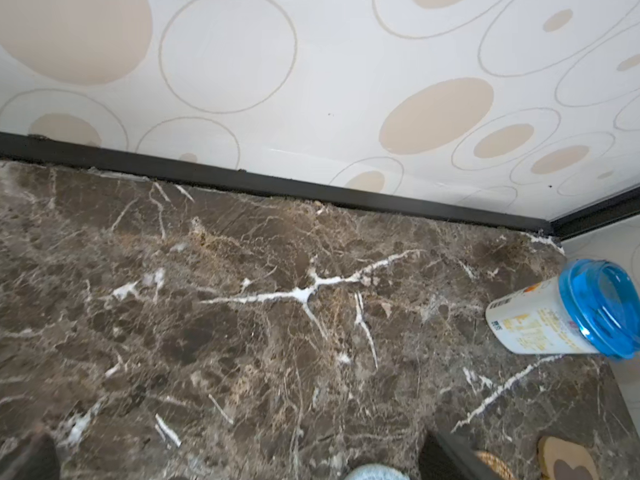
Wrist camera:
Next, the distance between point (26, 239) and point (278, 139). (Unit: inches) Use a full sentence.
The Euclidean distance from point (26, 239) to point (278, 139) measures 9.4 inches.
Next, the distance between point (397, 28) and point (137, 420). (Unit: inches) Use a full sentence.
The Euclidean distance from point (397, 28) to point (137, 420) measures 12.7 inches.
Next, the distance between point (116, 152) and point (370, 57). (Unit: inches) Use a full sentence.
The Euclidean distance from point (116, 152) to point (370, 57) measures 9.1 inches.
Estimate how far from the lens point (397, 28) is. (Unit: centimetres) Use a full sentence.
From the viewpoint of this photo, point (397, 28) is 29.2 centimetres away.
